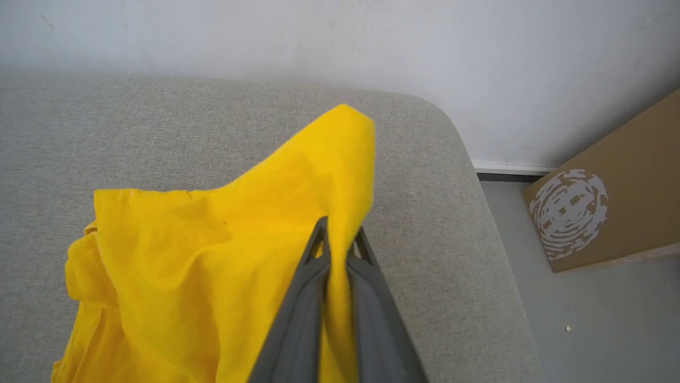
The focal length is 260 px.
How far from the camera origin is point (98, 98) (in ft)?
0.900

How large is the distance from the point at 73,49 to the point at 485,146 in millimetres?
806

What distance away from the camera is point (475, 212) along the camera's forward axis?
290 millimetres

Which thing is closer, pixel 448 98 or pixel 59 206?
pixel 59 206

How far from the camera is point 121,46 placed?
0.377 meters

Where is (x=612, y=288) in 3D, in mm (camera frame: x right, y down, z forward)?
(731, 260, 660)

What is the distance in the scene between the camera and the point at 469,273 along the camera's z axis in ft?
0.815

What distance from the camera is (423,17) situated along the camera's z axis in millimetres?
356

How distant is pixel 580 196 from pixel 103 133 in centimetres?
86.0

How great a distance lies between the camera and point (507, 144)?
62.0cm

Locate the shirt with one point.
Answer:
(213, 256)

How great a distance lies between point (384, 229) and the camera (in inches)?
9.81

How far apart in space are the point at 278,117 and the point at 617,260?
0.734 meters

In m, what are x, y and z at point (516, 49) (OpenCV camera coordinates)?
(0.281, -0.222, 0.403)

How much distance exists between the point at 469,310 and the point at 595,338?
2.197ft

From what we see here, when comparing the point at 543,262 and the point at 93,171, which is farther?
the point at 543,262

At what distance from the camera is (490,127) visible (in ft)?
1.858

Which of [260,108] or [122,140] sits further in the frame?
[260,108]
